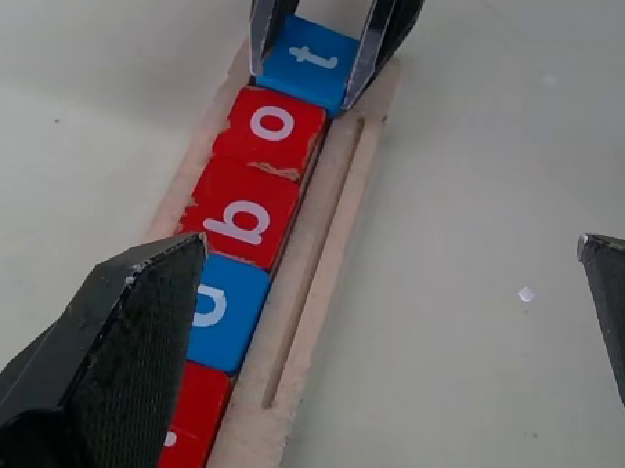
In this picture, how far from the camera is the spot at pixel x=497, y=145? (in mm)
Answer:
192 mm
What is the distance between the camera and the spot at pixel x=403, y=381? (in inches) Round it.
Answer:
6 in
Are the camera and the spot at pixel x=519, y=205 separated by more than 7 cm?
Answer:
yes
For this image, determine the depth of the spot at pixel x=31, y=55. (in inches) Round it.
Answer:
8 in
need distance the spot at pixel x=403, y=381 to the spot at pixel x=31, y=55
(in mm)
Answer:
166 mm
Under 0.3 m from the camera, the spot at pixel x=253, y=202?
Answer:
yes
